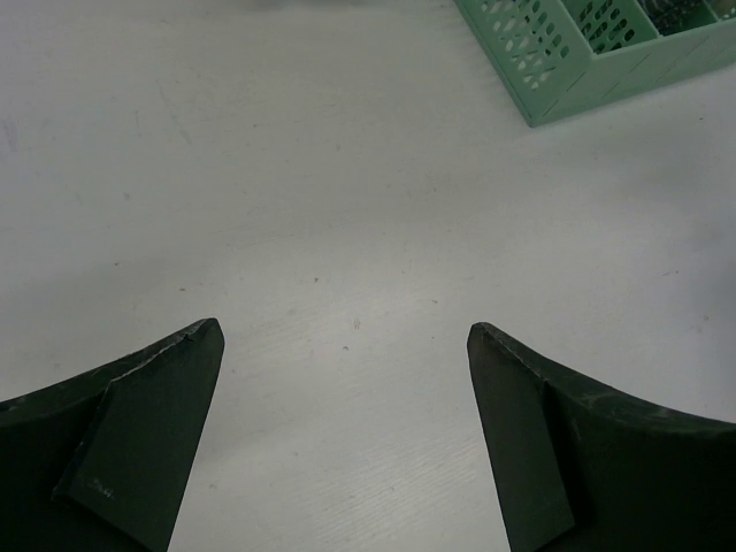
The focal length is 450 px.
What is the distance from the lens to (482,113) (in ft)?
1.391

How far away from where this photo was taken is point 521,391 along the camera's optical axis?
0.331ft

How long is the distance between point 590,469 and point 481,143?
383 mm

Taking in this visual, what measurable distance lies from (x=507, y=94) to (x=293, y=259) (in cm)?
27.4

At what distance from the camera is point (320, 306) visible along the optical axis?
0.333 m

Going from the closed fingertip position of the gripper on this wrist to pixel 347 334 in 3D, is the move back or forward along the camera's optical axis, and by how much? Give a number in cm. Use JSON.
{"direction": "forward", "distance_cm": 18.2}

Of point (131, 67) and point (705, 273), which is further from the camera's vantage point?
point (705, 273)

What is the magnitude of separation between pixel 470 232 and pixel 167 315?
246 millimetres

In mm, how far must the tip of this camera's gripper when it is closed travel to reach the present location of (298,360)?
177

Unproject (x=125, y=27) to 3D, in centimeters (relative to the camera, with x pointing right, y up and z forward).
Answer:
(-19.1, 20.7, 36.5)

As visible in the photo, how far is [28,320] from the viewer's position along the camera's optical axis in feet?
0.939

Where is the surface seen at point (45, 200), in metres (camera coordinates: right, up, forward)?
(-0.218, 0.055, 0.310)

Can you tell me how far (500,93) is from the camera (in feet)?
1.434

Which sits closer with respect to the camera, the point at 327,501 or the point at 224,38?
the point at 327,501

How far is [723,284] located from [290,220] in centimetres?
41.5

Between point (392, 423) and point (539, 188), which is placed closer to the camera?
point (392, 423)

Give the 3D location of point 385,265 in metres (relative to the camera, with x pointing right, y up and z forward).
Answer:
(0.021, 0.012, 0.355)

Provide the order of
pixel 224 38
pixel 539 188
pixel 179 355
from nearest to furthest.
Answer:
pixel 179 355
pixel 224 38
pixel 539 188

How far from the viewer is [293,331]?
323 mm

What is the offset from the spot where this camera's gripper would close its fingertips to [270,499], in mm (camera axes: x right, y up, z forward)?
(-52, -124, 139)

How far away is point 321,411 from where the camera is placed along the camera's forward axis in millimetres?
312

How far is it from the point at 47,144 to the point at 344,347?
0.260 meters

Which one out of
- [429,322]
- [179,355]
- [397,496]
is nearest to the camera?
[179,355]

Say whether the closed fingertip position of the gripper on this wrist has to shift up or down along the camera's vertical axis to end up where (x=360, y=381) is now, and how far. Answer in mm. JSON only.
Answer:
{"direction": "down", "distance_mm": 55}

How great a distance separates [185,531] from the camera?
0.272m

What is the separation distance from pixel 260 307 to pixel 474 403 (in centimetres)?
17.3

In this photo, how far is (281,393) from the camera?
0.309 m
